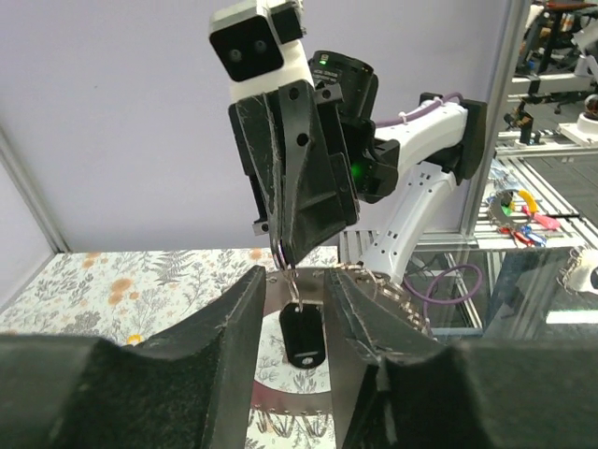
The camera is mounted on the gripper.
How much distance separates the camera from the spot at pixel (323, 197)?
[A] 9.4 inches
[B] 6.0 inches
Answer: A
Which lies at the greater depth: the spot at pixel (146, 29) or the spot at pixel (63, 274)?
[A] the spot at pixel (146, 29)
[B] the spot at pixel (63, 274)
Answer: B
What depth does the camera see the spot at pixel (512, 252) at?
[A] 108.7 inches
[B] 71.9 inches
[C] 31.4 inches
[D] 47.6 inches
Answer: C
The spot at pixel (118, 131) is it farther from camera than the spot at pixel (444, 47)?
[A] Yes
[B] No
Answer: A
Tell me how far into the scene the spot at pixel (148, 133) sits, measured from the camera.
[A] 30.4 inches
[B] 63.7 inches
[C] 133.7 inches
[D] 280.3 inches
Answer: A
The spot at pixel (323, 197) and the spot at pixel (118, 131): distance?
[A] 27.5 inches
[B] 17.4 inches
Answer: A
Compute the norm of the vector from the spot at pixel (512, 252) to the spot at pixel (63, 274).
[A] 22.2 inches
[B] 40.5 inches
Answer: B
How far off is the spot at pixel (444, 47) from the spot at pixel (146, 29)?
[A] 34.3 inches
[B] 21.4 inches
[C] 88.0 inches
[D] 54.9 inches
Answer: B
